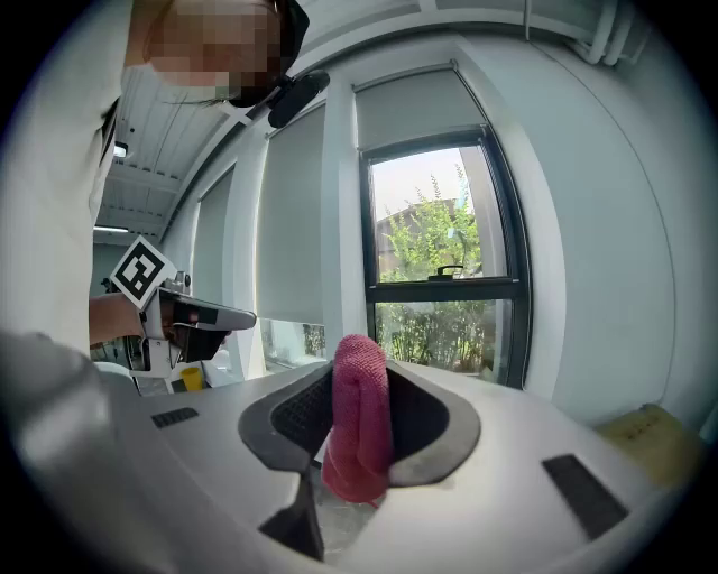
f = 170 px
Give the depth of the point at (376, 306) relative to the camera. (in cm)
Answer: 97.2 cm
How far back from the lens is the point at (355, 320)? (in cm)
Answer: 71.1 cm
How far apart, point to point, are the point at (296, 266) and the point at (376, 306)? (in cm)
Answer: 50.7 cm
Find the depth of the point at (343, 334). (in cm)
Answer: 60.3 cm
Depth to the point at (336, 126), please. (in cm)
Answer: 64.1 cm
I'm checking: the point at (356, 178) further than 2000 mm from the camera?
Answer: Nope
